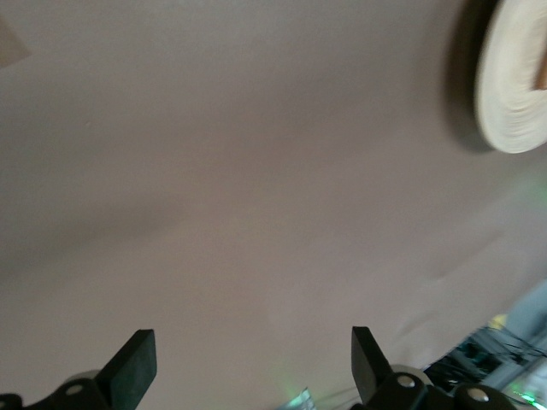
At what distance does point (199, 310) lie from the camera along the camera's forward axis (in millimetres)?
410

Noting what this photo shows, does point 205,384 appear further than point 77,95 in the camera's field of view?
Yes

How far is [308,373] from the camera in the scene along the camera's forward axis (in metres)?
0.585

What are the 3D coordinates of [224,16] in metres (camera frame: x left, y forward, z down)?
(0.045, 0.282, -0.165)

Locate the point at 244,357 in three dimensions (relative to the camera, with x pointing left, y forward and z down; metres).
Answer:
(0.047, 0.487, 0.220)

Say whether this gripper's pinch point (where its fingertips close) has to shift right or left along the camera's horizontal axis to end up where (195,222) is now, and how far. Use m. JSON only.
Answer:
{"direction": "left", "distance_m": 0.076}

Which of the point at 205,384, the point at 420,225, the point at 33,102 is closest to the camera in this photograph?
the point at 33,102

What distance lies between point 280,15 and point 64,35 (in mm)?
178

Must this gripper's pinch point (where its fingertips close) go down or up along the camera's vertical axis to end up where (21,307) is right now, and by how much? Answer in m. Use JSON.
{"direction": "down", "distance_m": 0.031}

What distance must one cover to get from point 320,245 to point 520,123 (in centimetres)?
34.1

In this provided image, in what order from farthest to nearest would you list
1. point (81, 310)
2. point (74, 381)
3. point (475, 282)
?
point (475, 282) > point (81, 310) > point (74, 381)

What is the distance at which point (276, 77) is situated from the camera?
0.326 metres

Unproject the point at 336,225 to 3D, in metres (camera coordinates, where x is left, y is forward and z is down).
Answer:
(-0.082, 0.453, 0.023)

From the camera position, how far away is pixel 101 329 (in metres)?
0.360

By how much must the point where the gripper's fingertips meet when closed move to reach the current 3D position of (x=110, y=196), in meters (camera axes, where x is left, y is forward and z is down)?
(0.143, 0.140, -0.073)

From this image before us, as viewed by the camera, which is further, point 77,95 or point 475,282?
point 475,282

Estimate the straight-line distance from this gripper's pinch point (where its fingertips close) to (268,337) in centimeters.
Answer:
35.3

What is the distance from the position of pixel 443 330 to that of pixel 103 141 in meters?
0.788

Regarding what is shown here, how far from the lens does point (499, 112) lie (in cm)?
44.0

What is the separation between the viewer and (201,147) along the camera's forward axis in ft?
1.059

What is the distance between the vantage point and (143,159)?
0.303m

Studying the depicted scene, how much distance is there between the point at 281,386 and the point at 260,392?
4.1 centimetres

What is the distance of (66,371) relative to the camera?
0.364 meters

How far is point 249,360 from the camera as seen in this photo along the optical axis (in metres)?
0.495

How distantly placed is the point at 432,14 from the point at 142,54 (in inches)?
12.59

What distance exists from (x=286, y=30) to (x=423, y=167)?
28.7 cm

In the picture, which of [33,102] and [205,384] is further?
[205,384]
